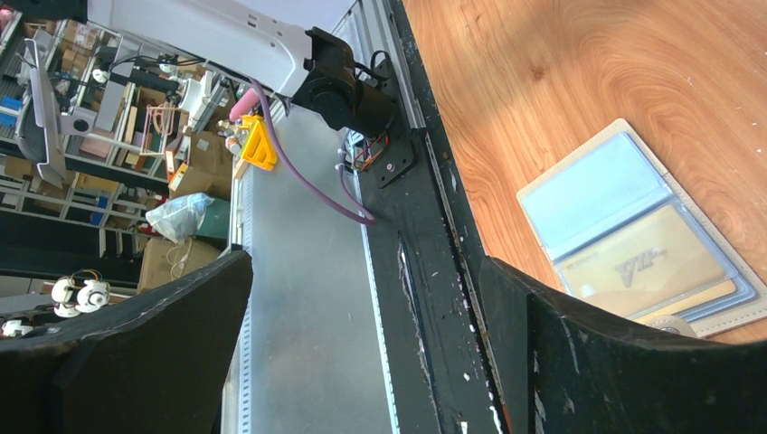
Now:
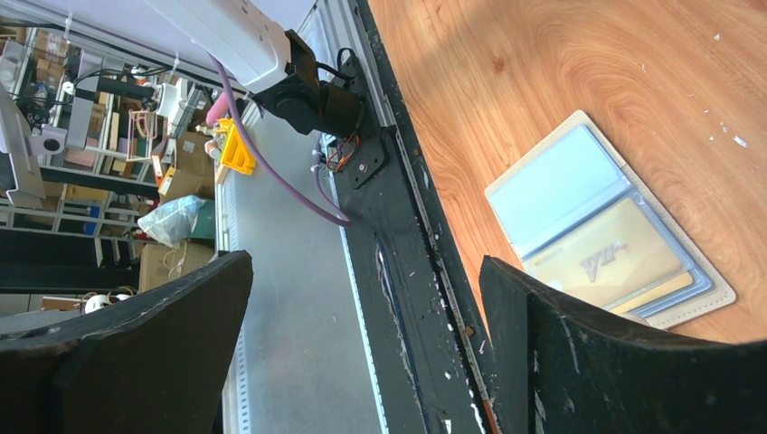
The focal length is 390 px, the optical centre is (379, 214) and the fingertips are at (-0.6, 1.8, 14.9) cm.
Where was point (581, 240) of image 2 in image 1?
[617, 245]
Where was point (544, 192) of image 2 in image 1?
[579, 196]
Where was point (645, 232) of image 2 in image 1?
[686, 239]
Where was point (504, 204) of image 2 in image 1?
[536, 207]
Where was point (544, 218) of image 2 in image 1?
[579, 222]
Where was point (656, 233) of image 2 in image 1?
[697, 241]
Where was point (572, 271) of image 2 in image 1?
[607, 275]
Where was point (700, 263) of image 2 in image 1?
[743, 272]
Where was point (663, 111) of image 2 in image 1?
[708, 123]
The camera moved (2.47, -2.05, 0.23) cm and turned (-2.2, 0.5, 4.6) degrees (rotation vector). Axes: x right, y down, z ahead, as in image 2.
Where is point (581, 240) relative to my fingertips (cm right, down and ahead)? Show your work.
Same point in image 1: (617, 245)
Lens distortion: small
Without the rotation = (617, 245) rotated by (2.2, -0.5, -4.6) degrees = (613, 211)
Parallax in x = 613 − 581 = 32 px
Pixels from centre = 613 − 379 = 234 px
Depth = (focal length × move right − pixels from centre × move ahead) ÷ parallax = (390 × 2.47 − 234 × 0.23) ÷ 32 = (963.3 − 53.82) ÷ 32 = 909.48 ÷ 32 = 28.4 cm
Right of the camera ≈ 14.9 cm
Down from the camera ≈ 1.9 cm
From the fingertips = (right, down, depth) − fingertips = (14.9, 1.9, 28.4) − (-0.6, 1.8, 14.9) = (15.5, 0.1, 13.5) cm
Between the fingers? no
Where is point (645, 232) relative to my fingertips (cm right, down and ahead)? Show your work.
Same point in image 1: (686, 239)
Lens distortion: small
Without the rotation = (686, 239) rotated by (2.2, -0.5, -4.6) degrees = (681, 200)
Parallax in x = 681 − 645 = 36 px
Pixels from centre = 681 − 379 = 302 px
Depth = (focal length × move right − pixels from centre × move ahead) ÷ parallax = (390 × 2.47 − 302 × 0.23) ÷ 36 = (963.3 − 69.46) ÷ 36 = 893.84 ÷ 36 = 24.8 cm
Right of the camera ≈ 17.1 cm
Down from the camera ≈ 1.2 cm
From the fingertips = (right, down, depth) − fingertips = (17.1, 1.2, 24.8) − (-0.6, 1.8, 14.9) = (17.7, -0.6, 9.9) cm
Between the fingers? no
